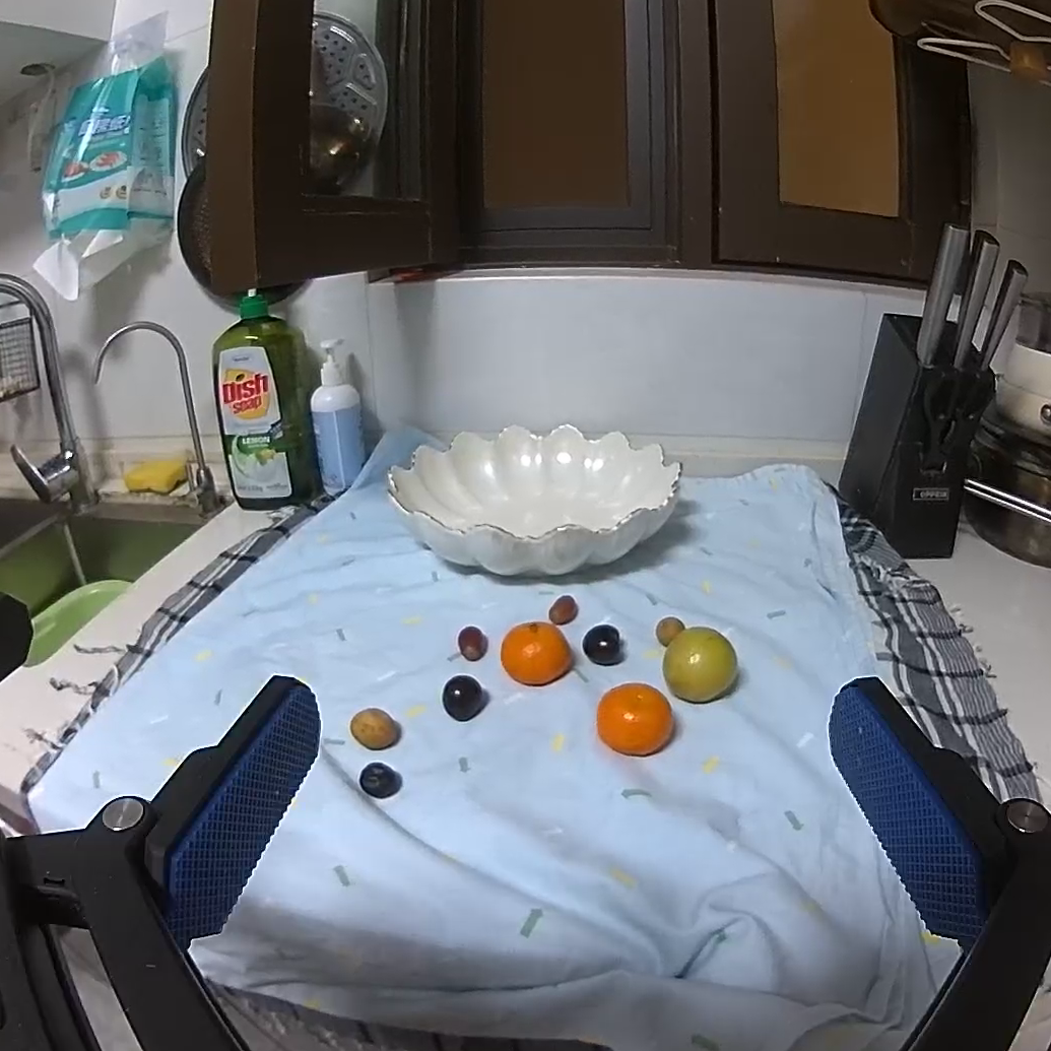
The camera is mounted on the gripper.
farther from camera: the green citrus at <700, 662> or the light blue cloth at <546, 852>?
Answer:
In this photo, of the green citrus at <700, 662> and the light blue cloth at <546, 852>, the more distant one is the green citrus.
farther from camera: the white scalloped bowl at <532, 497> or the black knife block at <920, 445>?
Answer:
In this photo, of the white scalloped bowl at <532, 497> and the black knife block at <920, 445>, the more distant one is the white scalloped bowl.
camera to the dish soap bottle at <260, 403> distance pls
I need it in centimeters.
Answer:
Measured from the camera, the dish soap bottle at <260, 403> is 64.3 cm away.
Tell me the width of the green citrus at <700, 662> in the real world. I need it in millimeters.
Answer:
In reality, the green citrus at <700, 662> is 49 mm wide.
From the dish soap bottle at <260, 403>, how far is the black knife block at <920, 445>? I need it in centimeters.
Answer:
The Euclidean distance from the dish soap bottle at <260, 403> to the black knife block at <920, 445> measures 70.1 cm.
